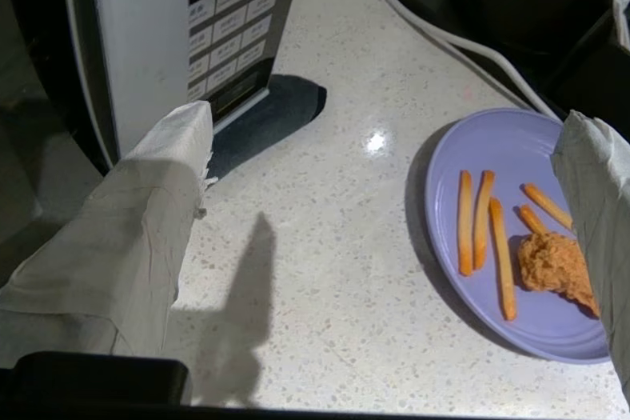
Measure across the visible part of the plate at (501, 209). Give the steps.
Real size ≈ 16.6 cm
Edge pixels: (481, 112), (531, 353)
Size in pixels = √((531 − 481)² + (353 − 112)²) = 246 px
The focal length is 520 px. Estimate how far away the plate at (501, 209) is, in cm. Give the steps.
Depth = focal length × real size ÷ size in pixels = 520 × 16.6 ÷ 246 = 35.1 cm
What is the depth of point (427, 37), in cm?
43.4
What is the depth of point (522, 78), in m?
0.409
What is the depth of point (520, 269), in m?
0.345
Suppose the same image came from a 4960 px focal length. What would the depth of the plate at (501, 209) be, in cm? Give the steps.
Depth = focal length × real size ÷ size in pixels = 4960 × 16.6 ÷ 246 = 334.7 cm
